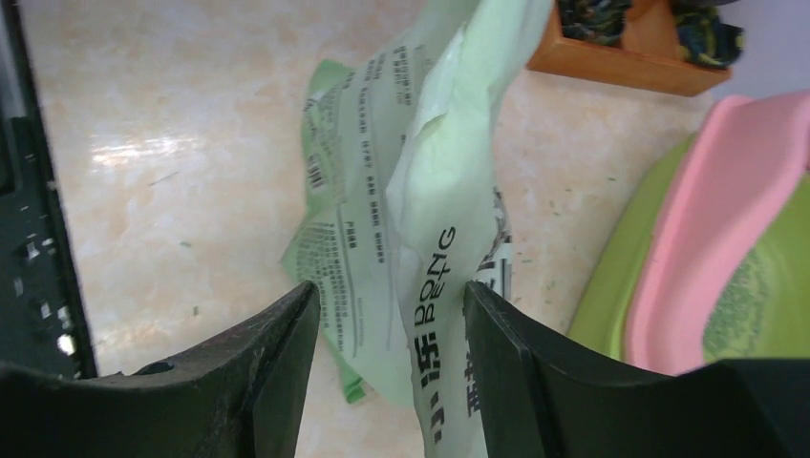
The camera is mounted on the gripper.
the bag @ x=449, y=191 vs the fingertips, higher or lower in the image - higher
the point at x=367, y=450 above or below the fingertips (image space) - below
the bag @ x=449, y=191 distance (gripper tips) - 0.05 m
